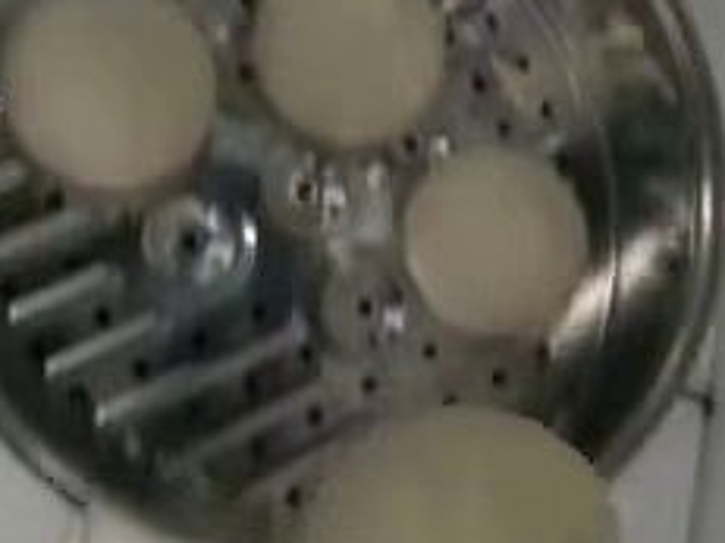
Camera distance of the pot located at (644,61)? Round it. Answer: Depth: 41 centimeters.
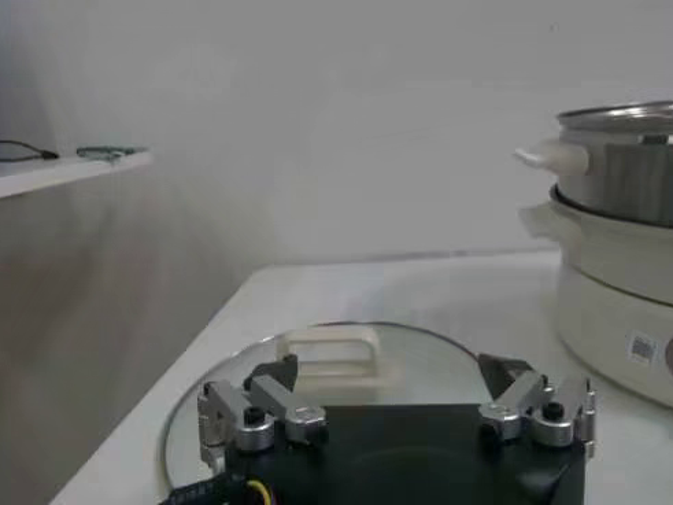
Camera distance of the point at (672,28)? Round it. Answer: Depth: 58 centimeters.
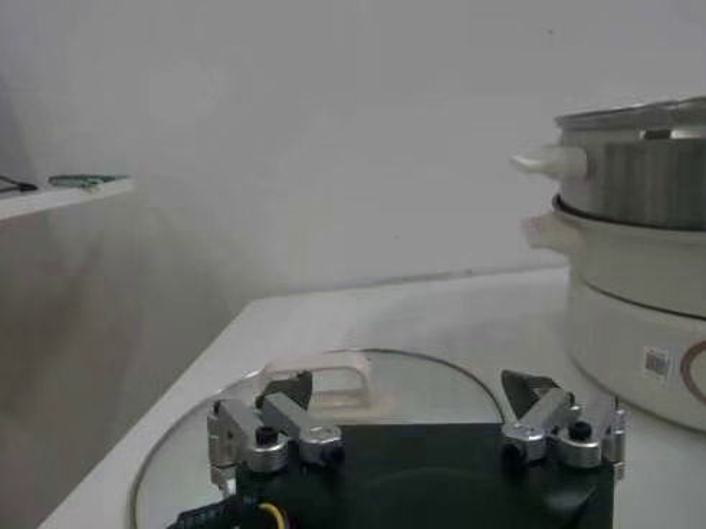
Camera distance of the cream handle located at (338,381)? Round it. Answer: Depth: 39 centimeters.
